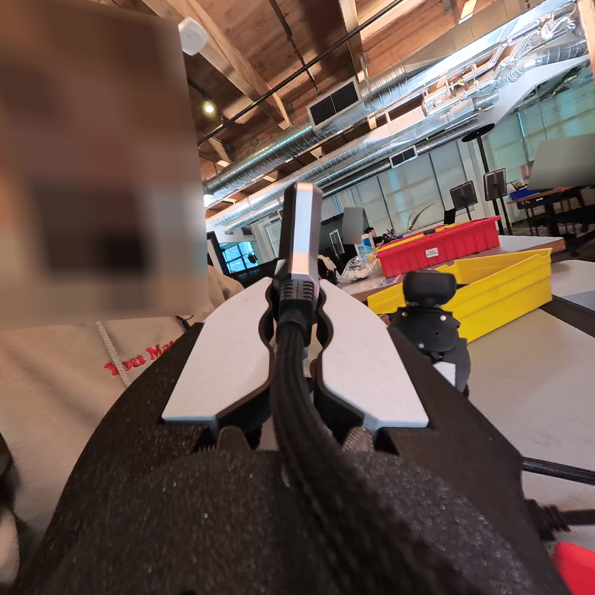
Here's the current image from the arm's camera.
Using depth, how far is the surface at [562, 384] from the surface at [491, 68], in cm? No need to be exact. Close to 641 centimeters.
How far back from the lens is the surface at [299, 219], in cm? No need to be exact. Looks like 11 centimeters.
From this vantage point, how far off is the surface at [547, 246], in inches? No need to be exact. Maybe 27 inches.
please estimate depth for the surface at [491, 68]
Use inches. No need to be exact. Approximately 168 inches.
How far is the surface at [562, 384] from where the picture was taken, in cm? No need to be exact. Roughly 29 centimeters from the viewpoint.
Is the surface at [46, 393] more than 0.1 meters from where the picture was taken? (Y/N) Y
